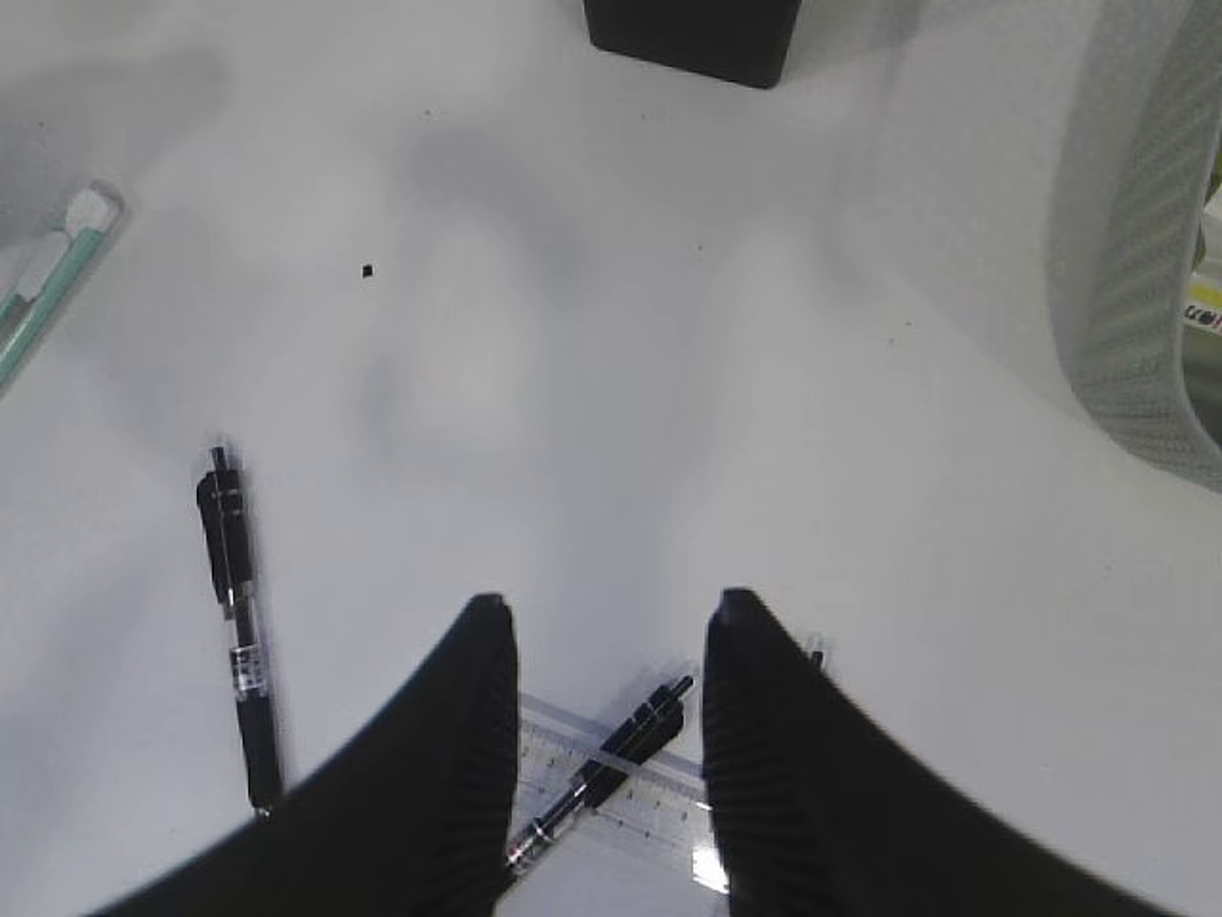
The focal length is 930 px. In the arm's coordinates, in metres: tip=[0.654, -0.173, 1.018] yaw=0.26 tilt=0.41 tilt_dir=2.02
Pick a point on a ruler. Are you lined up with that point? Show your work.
Ruler: at (611, 788)
Spot straight below the gripper: (643, 471)
Error right in the image ≈ -0.011 m
Error up in the image ≈ -0.111 m
Image right, in the arm's axes = (cos(yaw), sin(yaw)) = (cos(0.26), sin(0.26)) = (0.966, 0.257)
Image up, in the arm's axes = (-sin(yaw), cos(yaw)) = (-0.257, 0.966)
Move = error right · image right + error up · image up = -0.011 · (0.966, 0.257) + (-0.111) · (-0.257, 0.966) = (0.018, -0.110) m
Goal = tip + move = (0.654, -0.173) + (0.018, -0.110) = (0.672, -0.283) m
Distance to move = √(0.018² + (-0.110)²) = 0.111 m
Lined up (within 0.02 m)? 0.111 ≥ 0.02, so no
